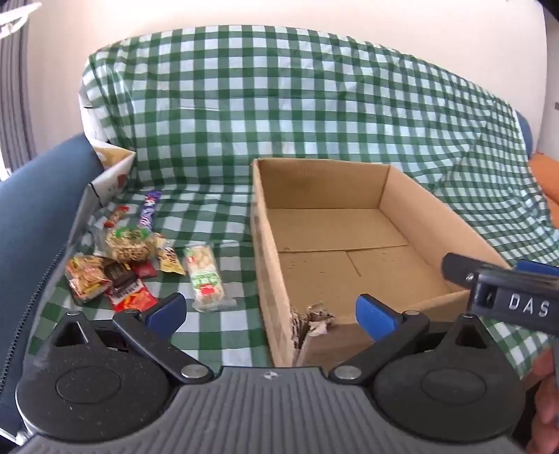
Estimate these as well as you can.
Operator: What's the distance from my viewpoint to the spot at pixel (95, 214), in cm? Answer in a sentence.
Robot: From where the picture was taken, the spot at pixel (95, 214) is about 46.2 cm away.
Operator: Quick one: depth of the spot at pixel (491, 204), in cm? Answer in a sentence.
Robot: The estimated depth of the spot at pixel (491, 204) from the camera is 67.9 cm.
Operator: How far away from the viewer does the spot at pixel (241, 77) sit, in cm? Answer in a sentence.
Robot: The estimated depth of the spot at pixel (241, 77) from the camera is 56.2 cm.
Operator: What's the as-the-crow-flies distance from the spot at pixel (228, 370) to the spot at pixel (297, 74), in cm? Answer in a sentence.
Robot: From the spot at pixel (228, 370) to the spot at pixel (297, 74) it is 68.4 cm.
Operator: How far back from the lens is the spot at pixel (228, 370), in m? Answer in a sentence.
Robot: The spot at pixel (228, 370) sits 0.061 m from the camera.
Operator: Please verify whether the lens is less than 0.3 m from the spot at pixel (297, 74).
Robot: no
